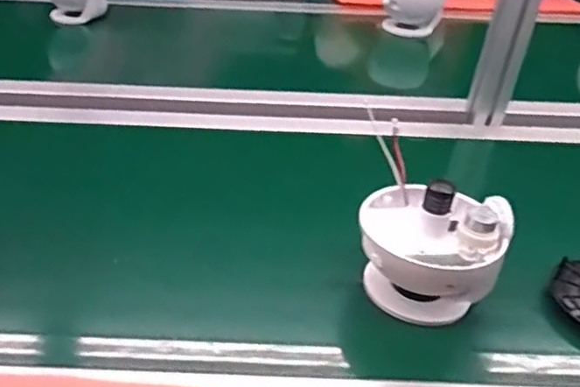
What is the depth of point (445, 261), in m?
0.48
